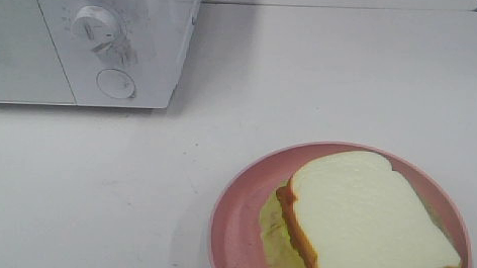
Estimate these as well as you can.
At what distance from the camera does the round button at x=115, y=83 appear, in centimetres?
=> The camera is 49.2 centimetres from the round button at x=115, y=83.
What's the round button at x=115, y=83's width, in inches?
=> Best guess: 1.4 inches.
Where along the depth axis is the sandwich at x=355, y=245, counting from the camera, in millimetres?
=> I'd say 369 millimetres.
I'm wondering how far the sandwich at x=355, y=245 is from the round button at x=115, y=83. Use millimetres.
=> Estimated: 290 millimetres.
